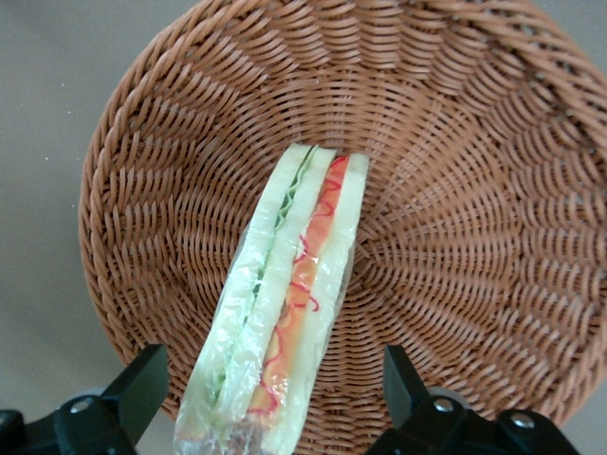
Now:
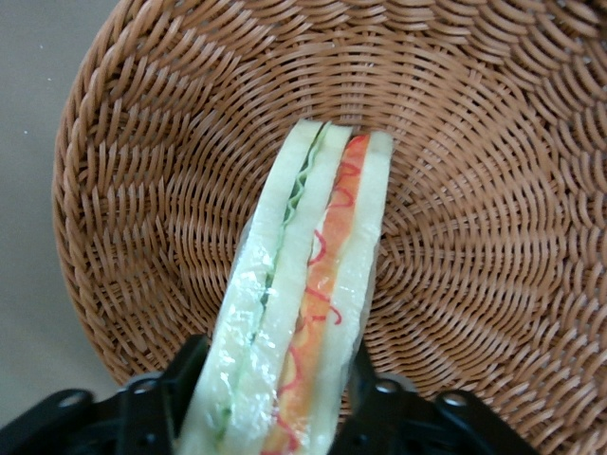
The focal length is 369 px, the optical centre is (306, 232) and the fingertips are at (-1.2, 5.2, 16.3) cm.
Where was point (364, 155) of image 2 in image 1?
[344, 173]
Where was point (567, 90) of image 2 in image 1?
[509, 117]
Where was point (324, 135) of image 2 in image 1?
[312, 156]
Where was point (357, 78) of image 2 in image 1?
[338, 108]
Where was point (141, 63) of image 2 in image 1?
[157, 102]
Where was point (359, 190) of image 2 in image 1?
[339, 202]
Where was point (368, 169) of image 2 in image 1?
[347, 184]
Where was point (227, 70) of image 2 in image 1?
[227, 103]
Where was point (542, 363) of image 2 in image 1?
[506, 346]
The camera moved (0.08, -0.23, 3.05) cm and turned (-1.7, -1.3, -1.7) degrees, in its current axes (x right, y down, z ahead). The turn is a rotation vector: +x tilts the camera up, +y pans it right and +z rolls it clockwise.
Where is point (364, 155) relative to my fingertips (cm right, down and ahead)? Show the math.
Match in image 1: (344, 173)
Lens distortion: small
Corrected for the turn = (344, 173) rotated by (1.7, 1.3, 1.7) degrees = (355, 163)
Shift in x = 355 - 364 = -9 px, too small to triangulate
Estimated depth ≈ 15.3 cm
Right of the camera = (x - centre x) · depth / focal length = (364 - 306) · 15.3 / 369 = 2.4 cm
Down from the camera = (y - centre y) · depth / focal length = (155 - 232) · 15.3 / 369 = -3.2 cm
From the fingertips = (right, down, depth) - fingertips = (2.4, -3.2, 15.3) - (-1.2, 5.2, 16.3) = (3.6, -8.4, -1.0) cm
Is that point where the fingertips would close? no
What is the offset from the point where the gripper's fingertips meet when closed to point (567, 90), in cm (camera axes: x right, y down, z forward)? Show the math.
Match in image 1: (509, 117)
Lens distortion: small
Corrected for the turn = (509, 117) rotated by (1.7, 1.3, 1.7) degrees = (526, 110)
Shift in x = 526 - 567 = -41 px
Pixels from centre = 526 - 306 = 220 px
Depth = (focal length · move right - pixels from centre · move ahead) / shift = (369 · 0.08 - 220 · 3.05) / (-41) = (29.52 - 671) / (-41) = -641.48 / (-41) = 15.6 cm
Right of the camera = (x - centre x) · depth / focal length = (567 - 306) · 15.6 / 369 = 11.0 cm
Down from the camera = (y - centre y) · depth / focal length = (90 - 232) · 15.6 / 369 = -6.0 cm
From the fingertips = (right, down, depth) - fingertips = (11.0, -6.0, 15.6) - (-1.2, 5.2, 16.3) = (12.2, -11.2, -0.7) cm
Is that point where the fingertips would close? no
